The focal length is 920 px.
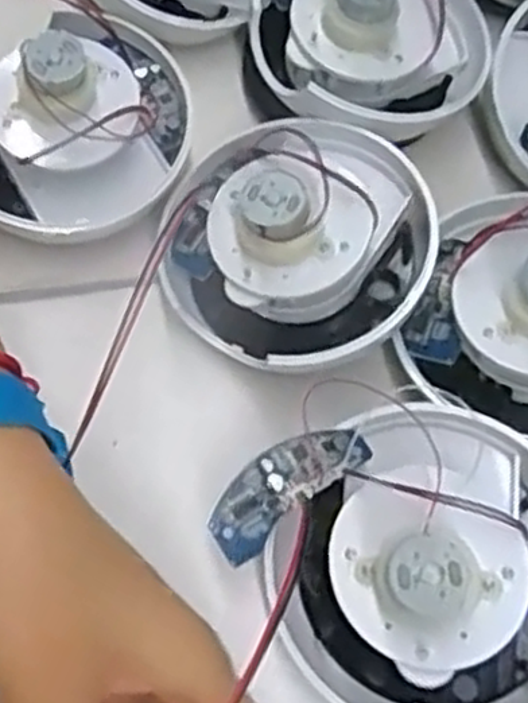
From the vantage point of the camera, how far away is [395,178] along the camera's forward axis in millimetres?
373

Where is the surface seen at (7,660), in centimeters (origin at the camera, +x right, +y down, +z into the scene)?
(-7.2, 8.5, 25.9)

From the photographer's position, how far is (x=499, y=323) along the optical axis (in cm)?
35.3

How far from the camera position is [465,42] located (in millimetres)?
417

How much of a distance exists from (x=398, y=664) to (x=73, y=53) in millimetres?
242

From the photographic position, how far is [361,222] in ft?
1.13

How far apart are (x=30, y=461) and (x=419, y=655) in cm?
14.1

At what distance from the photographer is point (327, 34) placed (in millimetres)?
378

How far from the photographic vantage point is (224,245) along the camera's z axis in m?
0.35

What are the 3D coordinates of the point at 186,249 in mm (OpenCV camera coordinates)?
(-33, -43, 380)

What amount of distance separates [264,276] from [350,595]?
0.375 feet

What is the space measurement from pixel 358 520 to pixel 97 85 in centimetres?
19.5

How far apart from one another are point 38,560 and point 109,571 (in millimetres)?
22

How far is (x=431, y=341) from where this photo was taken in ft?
1.21

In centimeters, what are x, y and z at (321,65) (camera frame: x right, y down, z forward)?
(2.4, -12.1, 38.1)

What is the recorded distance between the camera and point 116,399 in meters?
0.37

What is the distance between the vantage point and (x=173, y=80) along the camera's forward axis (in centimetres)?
38.4
